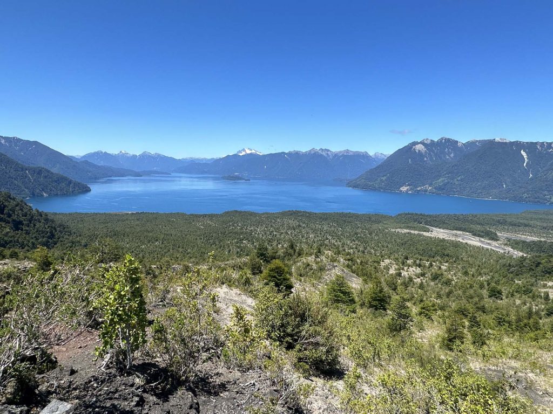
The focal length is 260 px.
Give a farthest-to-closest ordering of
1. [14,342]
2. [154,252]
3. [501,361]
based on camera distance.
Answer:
[154,252] > [501,361] > [14,342]

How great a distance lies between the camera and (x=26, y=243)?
202 ft

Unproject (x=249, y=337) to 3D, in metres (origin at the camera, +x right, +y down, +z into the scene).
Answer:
(-1.12, 5.40, 10.59)

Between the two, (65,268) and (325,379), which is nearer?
(65,268)

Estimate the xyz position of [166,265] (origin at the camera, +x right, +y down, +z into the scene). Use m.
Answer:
(-17.58, 9.37, 41.09)

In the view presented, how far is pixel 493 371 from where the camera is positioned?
17.6m

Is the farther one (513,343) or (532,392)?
(513,343)

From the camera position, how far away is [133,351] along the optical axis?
8.64m

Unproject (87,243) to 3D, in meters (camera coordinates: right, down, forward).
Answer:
(-51.99, 10.19, 70.75)

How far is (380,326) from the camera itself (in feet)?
87.4

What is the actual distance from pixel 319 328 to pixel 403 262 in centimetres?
5559

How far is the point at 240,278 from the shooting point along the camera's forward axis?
33.6m

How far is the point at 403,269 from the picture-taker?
57.8 m

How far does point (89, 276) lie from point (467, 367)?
800 inches

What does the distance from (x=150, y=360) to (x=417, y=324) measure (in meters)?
29.1

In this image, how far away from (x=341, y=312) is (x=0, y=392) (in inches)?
1020

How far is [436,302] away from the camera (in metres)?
40.4

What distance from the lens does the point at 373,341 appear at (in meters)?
17.1

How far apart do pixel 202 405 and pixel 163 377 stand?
1.74m

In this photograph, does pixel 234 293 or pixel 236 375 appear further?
pixel 234 293

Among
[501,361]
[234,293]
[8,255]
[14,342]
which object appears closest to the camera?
[14,342]

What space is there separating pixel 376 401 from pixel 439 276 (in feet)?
178

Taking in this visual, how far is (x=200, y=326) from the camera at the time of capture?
9656mm
